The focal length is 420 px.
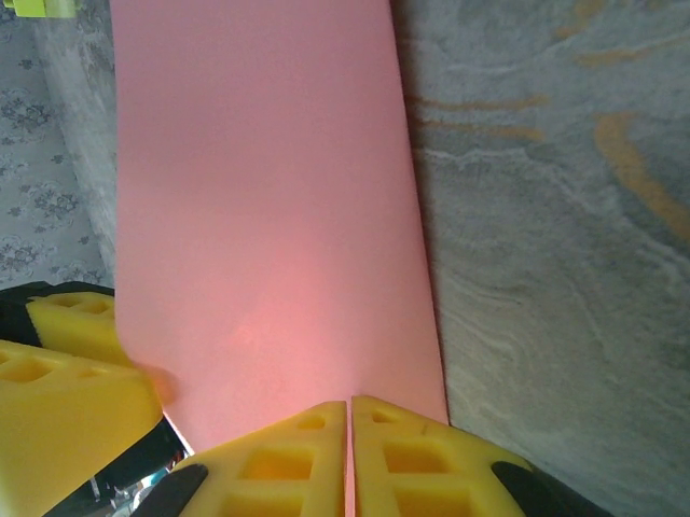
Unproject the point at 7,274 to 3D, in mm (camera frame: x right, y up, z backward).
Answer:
(-456, -20, -560)

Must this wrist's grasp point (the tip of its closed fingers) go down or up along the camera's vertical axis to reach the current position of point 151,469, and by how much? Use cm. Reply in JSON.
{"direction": "down", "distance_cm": 15.6}

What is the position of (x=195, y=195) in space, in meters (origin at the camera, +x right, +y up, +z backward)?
(-0.037, 0.016, -0.103)

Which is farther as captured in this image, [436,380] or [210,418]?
[210,418]

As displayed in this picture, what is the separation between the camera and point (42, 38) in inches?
15.38

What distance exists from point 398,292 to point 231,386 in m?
0.065

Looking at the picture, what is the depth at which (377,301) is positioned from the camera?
7.6 cm

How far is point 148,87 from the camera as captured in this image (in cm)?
10.7

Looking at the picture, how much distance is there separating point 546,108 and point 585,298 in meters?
0.022

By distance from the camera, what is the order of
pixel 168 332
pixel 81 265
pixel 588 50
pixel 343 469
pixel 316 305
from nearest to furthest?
pixel 588 50, pixel 343 469, pixel 316 305, pixel 168 332, pixel 81 265

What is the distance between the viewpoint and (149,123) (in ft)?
0.357

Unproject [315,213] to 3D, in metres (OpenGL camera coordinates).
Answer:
(-0.006, 0.008, -0.079)

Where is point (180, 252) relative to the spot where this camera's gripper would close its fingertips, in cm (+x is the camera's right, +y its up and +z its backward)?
(-4.6, 3.7, -2.0)

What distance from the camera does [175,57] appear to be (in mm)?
97

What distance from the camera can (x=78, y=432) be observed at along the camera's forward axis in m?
0.100

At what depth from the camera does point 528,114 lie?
48mm

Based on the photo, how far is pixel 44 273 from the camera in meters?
0.584

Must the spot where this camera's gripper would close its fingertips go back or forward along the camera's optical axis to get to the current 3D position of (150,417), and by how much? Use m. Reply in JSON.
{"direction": "forward", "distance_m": 0.018}

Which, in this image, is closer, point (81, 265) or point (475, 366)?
point (475, 366)

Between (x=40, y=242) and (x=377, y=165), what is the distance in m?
0.660

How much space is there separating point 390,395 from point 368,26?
6.4 centimetres

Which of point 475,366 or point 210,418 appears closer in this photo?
point 475,366

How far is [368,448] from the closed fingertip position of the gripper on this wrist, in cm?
2.6

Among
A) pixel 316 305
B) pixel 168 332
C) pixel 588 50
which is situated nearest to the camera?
pixel 588 50

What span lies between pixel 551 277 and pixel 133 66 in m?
0.113

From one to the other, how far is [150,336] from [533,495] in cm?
10.9

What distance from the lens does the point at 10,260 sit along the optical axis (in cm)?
55.7
